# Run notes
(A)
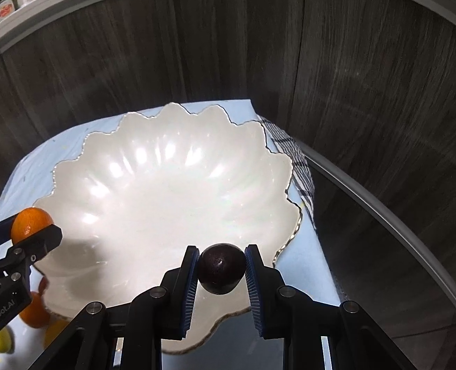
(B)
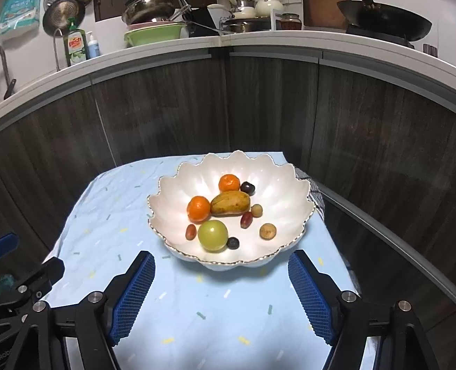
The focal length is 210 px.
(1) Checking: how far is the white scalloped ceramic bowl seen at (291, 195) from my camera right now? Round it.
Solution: 15 inches
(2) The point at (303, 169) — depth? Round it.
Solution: 23 inches
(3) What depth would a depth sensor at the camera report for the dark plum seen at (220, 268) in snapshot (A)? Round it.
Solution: 4 inches
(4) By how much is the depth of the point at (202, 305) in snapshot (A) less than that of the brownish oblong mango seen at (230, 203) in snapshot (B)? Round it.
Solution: 9 inches
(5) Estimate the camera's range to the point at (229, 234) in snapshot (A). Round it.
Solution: 9 inches
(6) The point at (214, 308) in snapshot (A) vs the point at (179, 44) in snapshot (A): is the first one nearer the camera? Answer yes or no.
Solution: yes
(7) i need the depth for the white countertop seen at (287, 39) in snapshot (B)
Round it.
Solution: 16 inches
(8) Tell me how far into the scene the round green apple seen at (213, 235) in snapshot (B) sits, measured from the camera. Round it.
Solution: 12 inches
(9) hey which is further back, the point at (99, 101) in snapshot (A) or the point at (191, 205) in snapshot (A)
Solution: the point at (99, 101) in snapshot (A)
